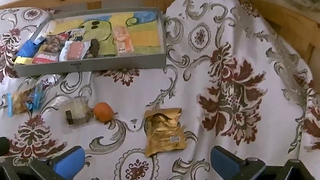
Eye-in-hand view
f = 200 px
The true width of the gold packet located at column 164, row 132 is 58 millimeters.
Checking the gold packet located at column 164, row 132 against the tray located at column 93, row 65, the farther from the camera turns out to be the tray.
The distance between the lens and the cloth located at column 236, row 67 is 305 millimeters.
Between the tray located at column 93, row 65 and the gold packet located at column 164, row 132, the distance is 203 millimeters.
